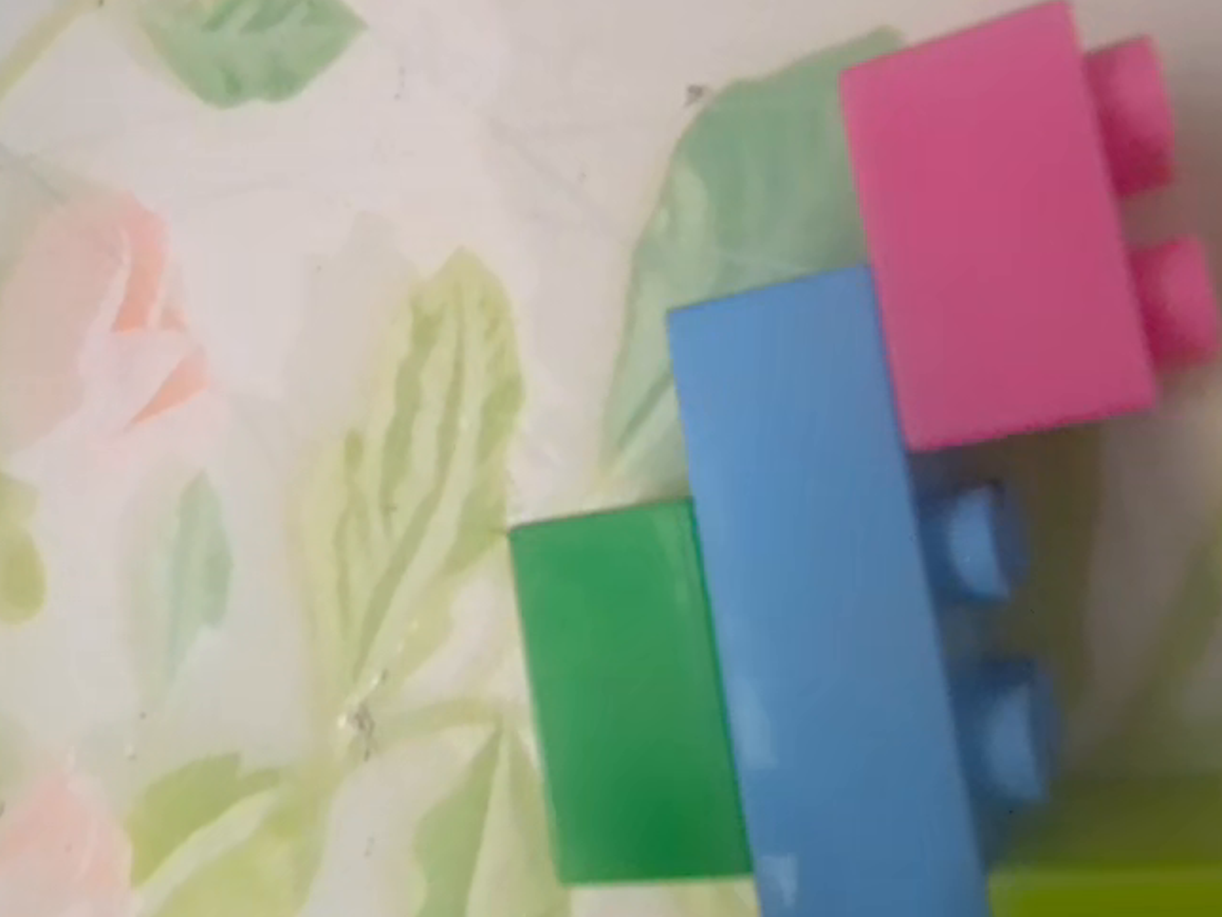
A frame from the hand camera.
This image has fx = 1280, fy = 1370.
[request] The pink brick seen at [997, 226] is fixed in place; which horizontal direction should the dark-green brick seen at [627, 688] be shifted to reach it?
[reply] Right.
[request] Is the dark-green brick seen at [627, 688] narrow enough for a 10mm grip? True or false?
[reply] False.
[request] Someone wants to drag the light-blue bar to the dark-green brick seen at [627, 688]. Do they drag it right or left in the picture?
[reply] Left.
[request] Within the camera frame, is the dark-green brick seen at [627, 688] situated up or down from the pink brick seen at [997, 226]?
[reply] Down.
